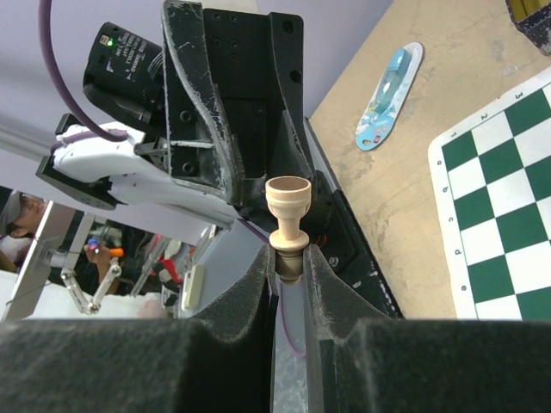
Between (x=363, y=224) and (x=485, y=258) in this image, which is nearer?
(x=485, y=258)

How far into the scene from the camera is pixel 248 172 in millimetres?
237

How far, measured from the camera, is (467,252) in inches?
13.77

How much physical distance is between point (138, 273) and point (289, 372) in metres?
1.68

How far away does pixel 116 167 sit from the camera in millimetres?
465

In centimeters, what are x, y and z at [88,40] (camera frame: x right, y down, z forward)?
(-30.2, -26.8, 62.0)

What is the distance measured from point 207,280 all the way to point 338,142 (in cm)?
46.7

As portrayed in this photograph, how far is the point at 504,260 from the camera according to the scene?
31.6cm

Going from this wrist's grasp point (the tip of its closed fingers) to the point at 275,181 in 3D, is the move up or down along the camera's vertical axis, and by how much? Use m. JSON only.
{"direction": "up", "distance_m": 0.027}

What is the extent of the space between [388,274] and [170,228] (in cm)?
79.0

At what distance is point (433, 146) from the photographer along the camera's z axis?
1.424 ft

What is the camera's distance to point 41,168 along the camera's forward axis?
48.4 cm

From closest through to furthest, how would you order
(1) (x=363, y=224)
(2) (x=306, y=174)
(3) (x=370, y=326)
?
(3) (x=370, y=326) < (2) (x=306, y=174) < (1) (x=363, y=224)

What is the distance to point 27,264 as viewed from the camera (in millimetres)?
1062

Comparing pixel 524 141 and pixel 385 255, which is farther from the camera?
pixel 385 255

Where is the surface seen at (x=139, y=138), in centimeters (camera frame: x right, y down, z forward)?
(-14.1, -7.1, 39.8)

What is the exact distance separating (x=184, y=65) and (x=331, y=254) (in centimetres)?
36.9

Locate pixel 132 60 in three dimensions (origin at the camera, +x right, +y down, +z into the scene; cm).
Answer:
(-10.4, -10.6, 27.9)

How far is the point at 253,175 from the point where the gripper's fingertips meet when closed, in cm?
9.8

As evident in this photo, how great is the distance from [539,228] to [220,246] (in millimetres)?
690

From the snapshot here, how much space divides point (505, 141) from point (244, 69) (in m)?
0.28

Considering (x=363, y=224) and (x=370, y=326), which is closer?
(x=370, y=326)

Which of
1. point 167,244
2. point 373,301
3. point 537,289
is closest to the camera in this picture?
point 537,289

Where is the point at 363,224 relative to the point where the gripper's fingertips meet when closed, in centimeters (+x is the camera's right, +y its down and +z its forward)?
(11.2, 0.7, 34.6)

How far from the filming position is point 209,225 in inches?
42.80

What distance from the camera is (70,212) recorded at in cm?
114.6

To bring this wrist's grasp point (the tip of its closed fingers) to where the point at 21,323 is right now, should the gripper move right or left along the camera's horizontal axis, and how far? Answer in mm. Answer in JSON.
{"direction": "left", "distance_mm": 30}
